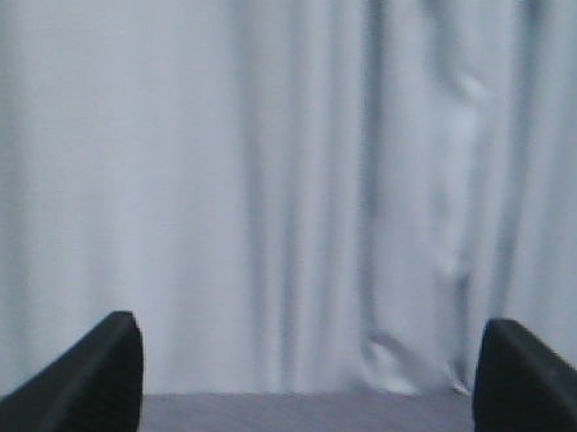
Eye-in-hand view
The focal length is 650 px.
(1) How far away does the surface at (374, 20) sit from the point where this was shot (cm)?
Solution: 54.3 cm
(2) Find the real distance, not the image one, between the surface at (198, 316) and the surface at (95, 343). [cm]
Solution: 50.2 cm
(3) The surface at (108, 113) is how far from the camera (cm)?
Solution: 53.7 cm
